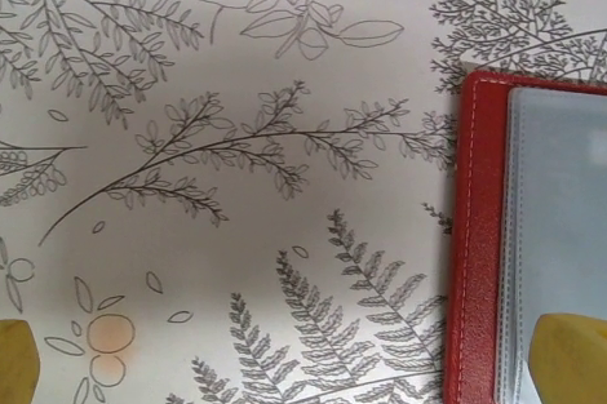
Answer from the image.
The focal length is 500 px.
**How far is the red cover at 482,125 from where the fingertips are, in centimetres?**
9.7 centimetres

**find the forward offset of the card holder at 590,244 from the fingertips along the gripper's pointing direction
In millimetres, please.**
60 millimetres

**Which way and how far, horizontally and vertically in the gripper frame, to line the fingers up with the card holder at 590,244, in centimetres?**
right 9.7 centimetres; down 2.2 centimetres

